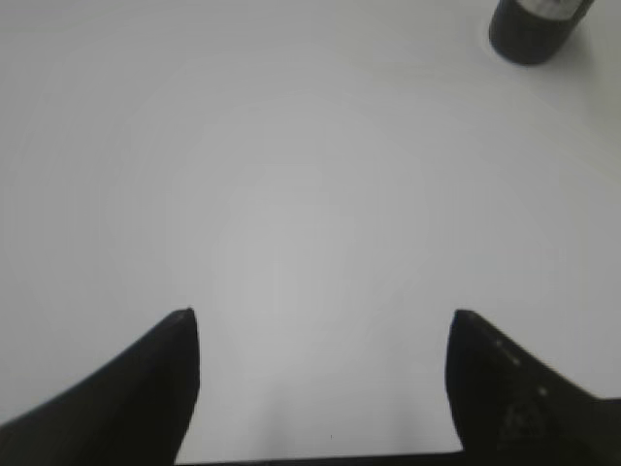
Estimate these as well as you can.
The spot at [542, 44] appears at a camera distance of 38 cm.
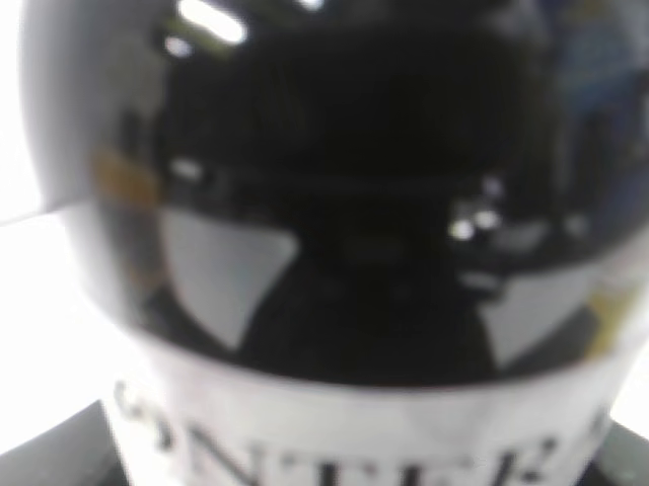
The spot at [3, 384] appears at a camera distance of 18 cm.
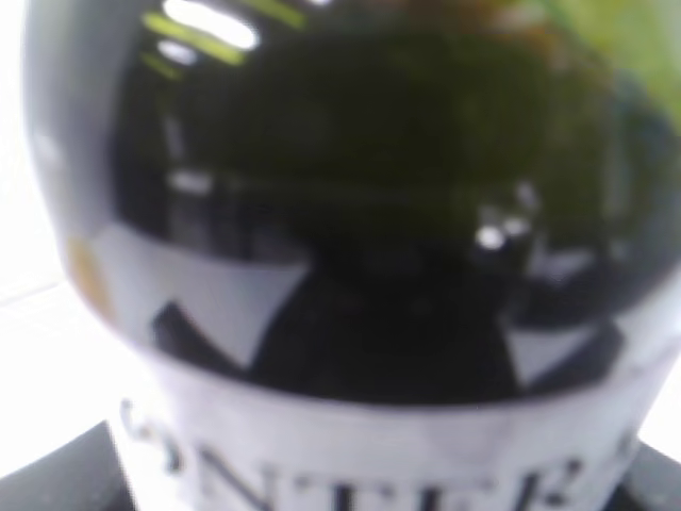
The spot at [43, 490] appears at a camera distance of 6 cm.
